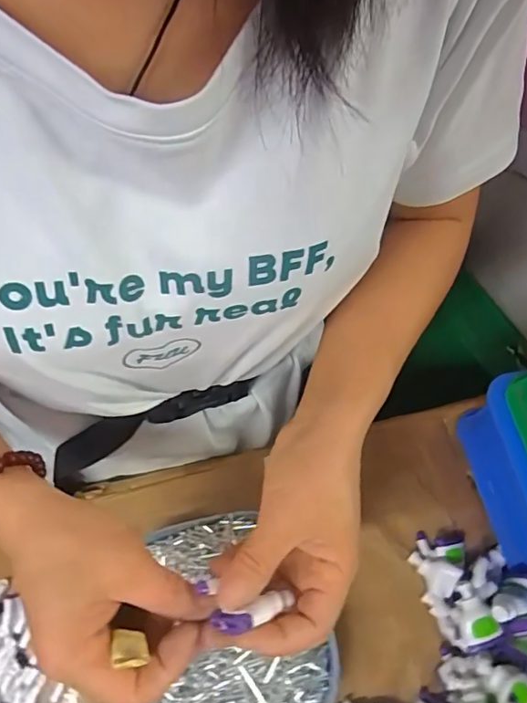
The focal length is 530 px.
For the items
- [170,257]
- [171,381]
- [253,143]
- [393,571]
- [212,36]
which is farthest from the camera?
[393,571]

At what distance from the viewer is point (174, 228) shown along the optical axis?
0.22m

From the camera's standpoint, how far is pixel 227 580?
0.25m

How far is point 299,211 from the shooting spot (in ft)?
0.75

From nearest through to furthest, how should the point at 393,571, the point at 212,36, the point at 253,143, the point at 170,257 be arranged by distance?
the point at 212,36, the point at 253,143, the point at 170,257, the point at 393,571

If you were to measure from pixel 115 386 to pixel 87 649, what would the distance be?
0.425ft

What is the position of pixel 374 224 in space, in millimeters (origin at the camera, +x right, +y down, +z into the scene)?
(56, -65, 269)

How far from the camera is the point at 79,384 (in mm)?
278

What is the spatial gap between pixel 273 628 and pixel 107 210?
0.20 metres

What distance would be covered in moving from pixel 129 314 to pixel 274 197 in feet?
0.27

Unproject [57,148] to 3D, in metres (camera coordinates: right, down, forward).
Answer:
(-0.075, -0.074, 0.193)

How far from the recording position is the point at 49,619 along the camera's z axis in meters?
0.23

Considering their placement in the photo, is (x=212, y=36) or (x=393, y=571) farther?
(x=393, y=571)

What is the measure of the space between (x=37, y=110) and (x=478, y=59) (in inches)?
7.87

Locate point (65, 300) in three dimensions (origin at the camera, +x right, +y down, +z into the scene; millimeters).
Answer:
(-84, -21, 224)

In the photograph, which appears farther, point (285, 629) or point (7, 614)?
point (7, 614)

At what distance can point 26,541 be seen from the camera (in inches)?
9.60

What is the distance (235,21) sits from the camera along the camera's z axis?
0.18 metres

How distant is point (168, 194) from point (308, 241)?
6.5 centimetres

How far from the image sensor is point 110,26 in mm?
181

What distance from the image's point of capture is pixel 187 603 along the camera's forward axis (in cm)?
25.1

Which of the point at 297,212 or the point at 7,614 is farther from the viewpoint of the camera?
the point at 7,614
